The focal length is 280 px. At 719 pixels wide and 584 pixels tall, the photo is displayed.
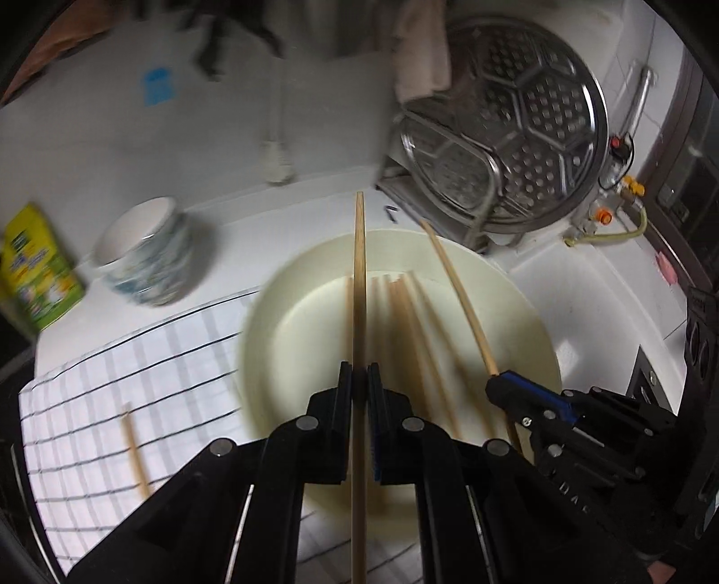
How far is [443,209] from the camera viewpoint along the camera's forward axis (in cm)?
37.6

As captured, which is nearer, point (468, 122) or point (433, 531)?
point (433, 531)

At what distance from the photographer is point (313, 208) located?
42.3 cm

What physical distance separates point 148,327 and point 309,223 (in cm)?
27.0

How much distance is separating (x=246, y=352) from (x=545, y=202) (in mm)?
344

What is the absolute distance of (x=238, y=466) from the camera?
6.5 cm

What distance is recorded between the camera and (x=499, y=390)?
0.470 ft

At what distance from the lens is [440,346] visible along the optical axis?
0.28m

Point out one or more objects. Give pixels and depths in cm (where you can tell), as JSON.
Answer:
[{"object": "wooden chopstick", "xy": [360, 288], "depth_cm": 15.4}, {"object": "yellow-green pouch", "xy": [32, 270]}, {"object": "checked cloth", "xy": [135, 373], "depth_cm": 21.9}, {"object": "cream bowl", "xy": [288, 315], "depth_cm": 26.9}, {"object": "rack", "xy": [503, 126], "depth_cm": 25.1}]

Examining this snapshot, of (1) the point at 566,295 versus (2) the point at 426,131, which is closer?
(2) the point at 426,131

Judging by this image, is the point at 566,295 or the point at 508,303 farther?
the point at 566,295

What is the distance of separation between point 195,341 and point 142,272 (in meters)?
0.09

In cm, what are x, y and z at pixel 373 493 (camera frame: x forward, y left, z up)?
(18.3, -1.2, -15.5)

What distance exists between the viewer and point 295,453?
0.07 metres

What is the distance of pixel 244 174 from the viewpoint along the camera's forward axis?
1.121 feet

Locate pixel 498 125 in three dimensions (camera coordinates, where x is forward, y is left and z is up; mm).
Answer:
(256, -172, 218)

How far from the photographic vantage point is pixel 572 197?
0.721 feet

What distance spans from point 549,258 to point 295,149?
512 millimetres
